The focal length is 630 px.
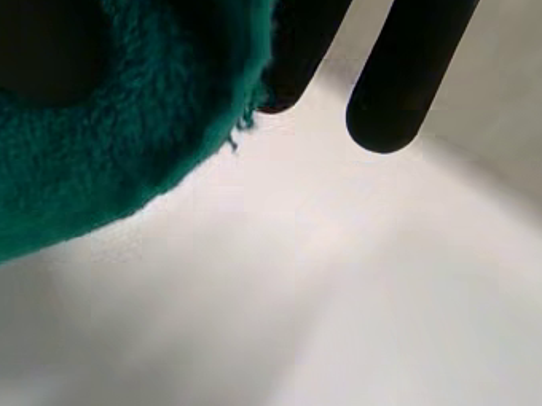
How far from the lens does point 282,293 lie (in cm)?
33.2

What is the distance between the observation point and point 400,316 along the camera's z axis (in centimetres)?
37.4

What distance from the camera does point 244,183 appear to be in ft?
1.310

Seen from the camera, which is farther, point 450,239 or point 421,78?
point 450,239

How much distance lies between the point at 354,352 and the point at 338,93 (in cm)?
37.2

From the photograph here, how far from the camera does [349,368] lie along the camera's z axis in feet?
1.034

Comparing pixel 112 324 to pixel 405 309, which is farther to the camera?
pixel 405 309

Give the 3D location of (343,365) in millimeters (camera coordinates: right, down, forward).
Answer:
(33, 76, 315)

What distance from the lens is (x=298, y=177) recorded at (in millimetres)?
445

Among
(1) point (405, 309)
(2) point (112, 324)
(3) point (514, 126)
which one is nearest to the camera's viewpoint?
(2) point (112, 324)

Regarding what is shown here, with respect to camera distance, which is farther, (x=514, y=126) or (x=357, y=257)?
(x=514, y=126)

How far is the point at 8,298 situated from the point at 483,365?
266 mm

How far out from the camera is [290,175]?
44.1 cm

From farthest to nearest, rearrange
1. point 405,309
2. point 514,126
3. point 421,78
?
point 514,126
point 405,309
point 421,78

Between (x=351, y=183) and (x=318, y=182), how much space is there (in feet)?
0.132

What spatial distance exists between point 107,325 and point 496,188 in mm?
477

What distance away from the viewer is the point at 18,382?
21.5cm

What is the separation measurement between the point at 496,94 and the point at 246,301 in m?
0.396

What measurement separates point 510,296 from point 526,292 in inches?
1.08

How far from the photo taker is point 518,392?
0.377 meters

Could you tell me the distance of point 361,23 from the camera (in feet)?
2.052

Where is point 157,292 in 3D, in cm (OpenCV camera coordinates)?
(-5.1, 4.0, 28.4)

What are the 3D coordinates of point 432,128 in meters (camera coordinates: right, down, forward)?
(0.157, -0.075, 0.636)
